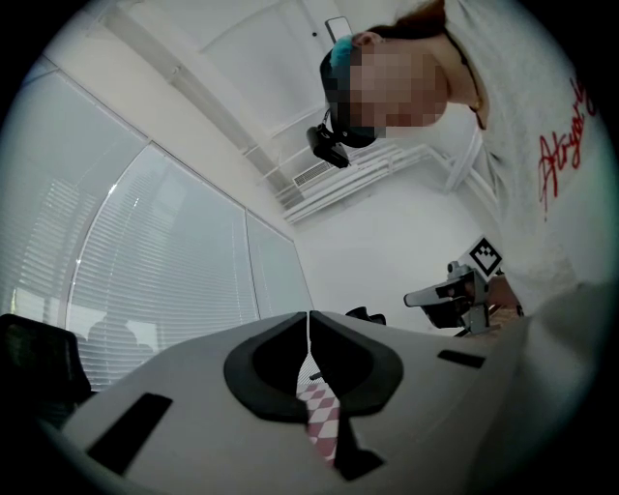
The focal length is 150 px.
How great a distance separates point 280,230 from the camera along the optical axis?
6.923ft

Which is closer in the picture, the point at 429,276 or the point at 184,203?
the point at 184,203

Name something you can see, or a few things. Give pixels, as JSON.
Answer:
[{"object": "checked cloth", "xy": [320, 413]}]

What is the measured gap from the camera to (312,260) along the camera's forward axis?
2433 mm

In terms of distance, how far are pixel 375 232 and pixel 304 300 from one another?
151.9 centimetres

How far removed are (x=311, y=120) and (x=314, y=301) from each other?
8.950 ft

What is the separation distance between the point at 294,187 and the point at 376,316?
7.849ft

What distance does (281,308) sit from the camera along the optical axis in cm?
132.1

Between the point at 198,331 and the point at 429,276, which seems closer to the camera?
the point at 198,331

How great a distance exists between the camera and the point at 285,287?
5.163ft

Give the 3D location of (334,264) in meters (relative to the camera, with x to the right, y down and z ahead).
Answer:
(0.389, 0.301, 2.282)

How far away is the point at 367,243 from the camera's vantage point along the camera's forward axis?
222.2 cm

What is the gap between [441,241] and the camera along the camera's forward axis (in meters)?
1.757

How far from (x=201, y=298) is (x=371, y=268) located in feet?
6.742

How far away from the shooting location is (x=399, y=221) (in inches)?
83.53

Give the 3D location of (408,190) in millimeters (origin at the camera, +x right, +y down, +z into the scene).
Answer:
(1767, -979, 2226)

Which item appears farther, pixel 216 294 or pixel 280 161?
pixel 280 161

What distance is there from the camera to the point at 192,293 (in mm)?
650
